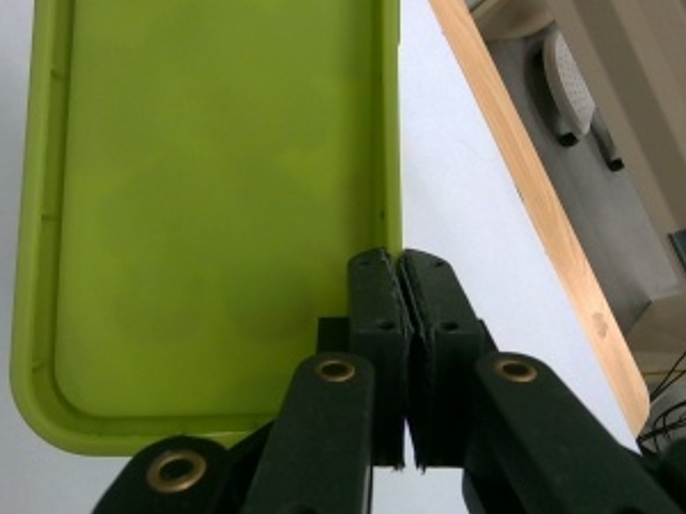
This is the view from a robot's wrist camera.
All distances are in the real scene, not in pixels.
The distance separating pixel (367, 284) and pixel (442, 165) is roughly 295 millimeters.
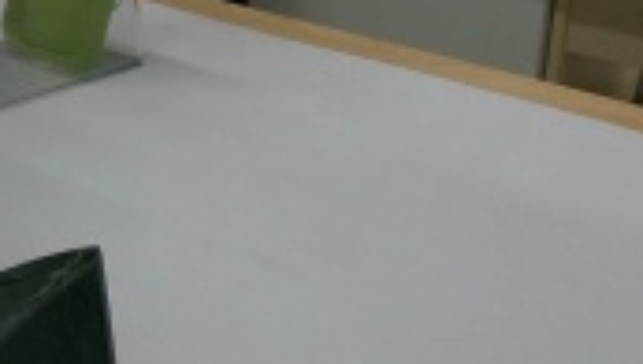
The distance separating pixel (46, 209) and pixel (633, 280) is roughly 233 millimeters.
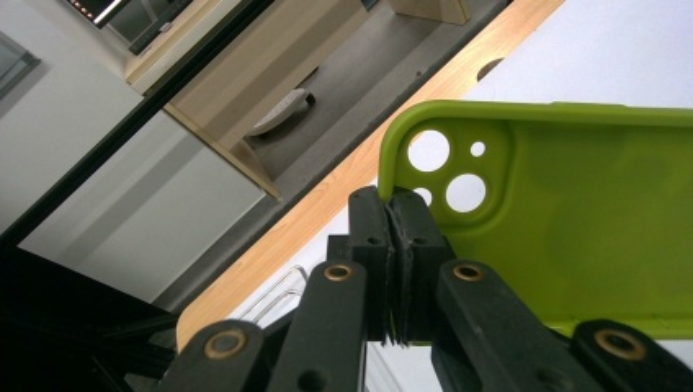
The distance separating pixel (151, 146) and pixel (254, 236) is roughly 560 millimeters.
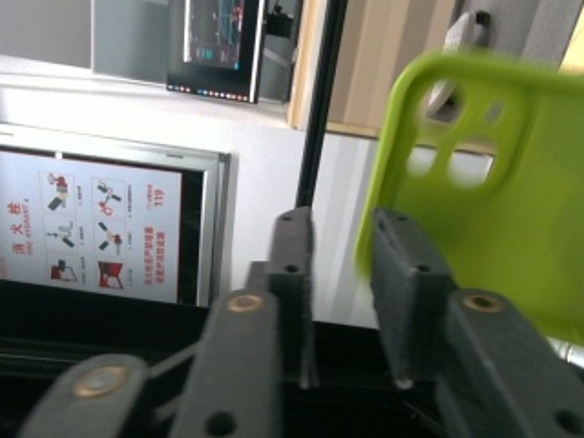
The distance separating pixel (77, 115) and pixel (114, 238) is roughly 392 millimeters.
